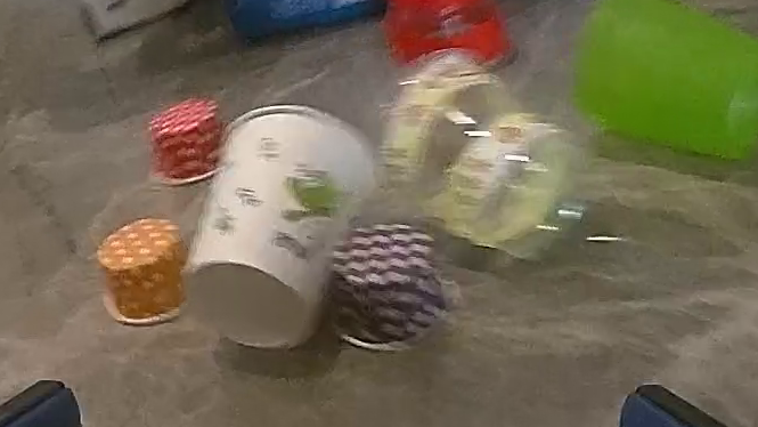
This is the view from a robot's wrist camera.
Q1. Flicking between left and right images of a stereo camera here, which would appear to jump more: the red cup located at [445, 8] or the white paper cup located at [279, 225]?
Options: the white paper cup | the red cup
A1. the white paper cup

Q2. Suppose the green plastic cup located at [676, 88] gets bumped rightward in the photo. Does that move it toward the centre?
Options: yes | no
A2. no

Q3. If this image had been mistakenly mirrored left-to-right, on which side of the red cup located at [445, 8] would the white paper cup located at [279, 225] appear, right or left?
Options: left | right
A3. right

